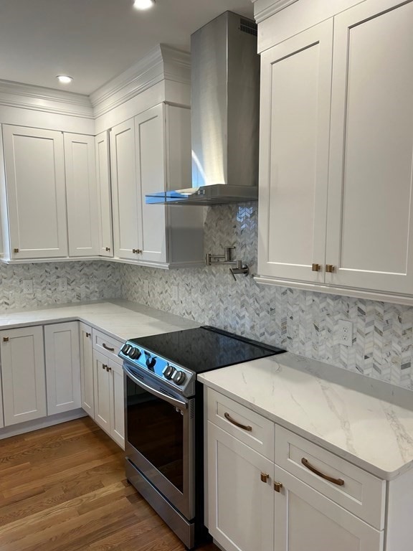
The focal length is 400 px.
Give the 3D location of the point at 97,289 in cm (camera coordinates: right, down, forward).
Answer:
(-112, 14, 405)

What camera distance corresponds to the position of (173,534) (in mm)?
2117

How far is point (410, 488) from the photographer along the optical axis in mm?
1232

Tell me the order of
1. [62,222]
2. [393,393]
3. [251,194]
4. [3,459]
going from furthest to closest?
[62,222] > [3,459] > [251,194] > [393,393]

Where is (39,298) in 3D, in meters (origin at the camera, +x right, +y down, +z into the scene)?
(-1.56, 0.22, 3.70)

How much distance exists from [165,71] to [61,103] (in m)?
1.26

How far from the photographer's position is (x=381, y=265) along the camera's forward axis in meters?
1.40

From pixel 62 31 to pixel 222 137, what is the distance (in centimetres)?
110

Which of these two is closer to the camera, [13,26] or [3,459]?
[13,26]

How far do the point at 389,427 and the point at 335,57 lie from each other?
1.37m

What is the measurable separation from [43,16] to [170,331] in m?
1.96

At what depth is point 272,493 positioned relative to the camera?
154 centimetres

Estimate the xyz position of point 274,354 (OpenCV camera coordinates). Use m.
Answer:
(0.38, 0.43, 2.17)

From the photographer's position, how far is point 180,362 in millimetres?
2027

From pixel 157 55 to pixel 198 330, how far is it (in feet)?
5.91

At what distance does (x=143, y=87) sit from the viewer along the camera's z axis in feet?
9.03

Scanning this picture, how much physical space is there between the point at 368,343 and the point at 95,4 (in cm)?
208

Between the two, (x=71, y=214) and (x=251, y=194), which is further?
(x=71, y=214)

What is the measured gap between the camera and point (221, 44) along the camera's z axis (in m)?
2.10

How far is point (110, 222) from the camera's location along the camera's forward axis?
11.1ft

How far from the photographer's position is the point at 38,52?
2.50m

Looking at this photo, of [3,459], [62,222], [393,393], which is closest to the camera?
[393,393]

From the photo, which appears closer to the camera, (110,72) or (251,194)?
(251,194)
